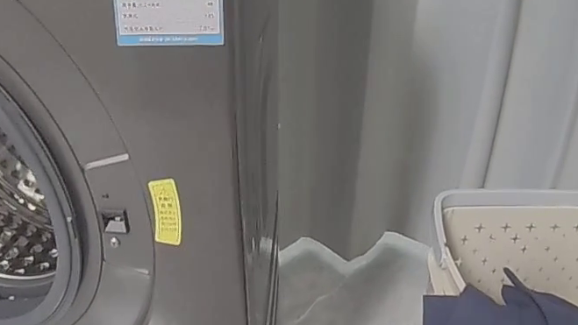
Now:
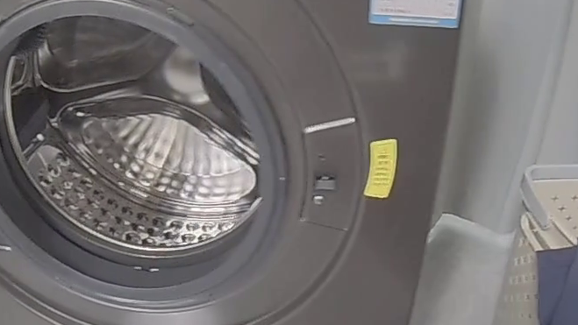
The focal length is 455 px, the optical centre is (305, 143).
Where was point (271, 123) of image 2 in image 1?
[47, 160]
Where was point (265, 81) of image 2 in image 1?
[34, 113]
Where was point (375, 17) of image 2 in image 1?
[123, 37]
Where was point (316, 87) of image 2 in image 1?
[83, 119]
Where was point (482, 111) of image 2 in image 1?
[421, 124]
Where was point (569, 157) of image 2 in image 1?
[522, 173]
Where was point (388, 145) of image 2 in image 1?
[167, 186]
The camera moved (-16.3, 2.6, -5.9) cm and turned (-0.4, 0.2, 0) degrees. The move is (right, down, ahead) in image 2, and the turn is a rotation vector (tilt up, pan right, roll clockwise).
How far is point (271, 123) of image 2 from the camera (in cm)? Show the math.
Match in image 1: (47, 160)
Lens distortion: too large to triangulate
Estimated depth ≈ 36.5 cm
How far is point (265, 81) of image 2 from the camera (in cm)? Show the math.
Match in image 1: (34, 113)
Lens distortion: too large to triangulate
Estimated depth ≈ 35.5 cm
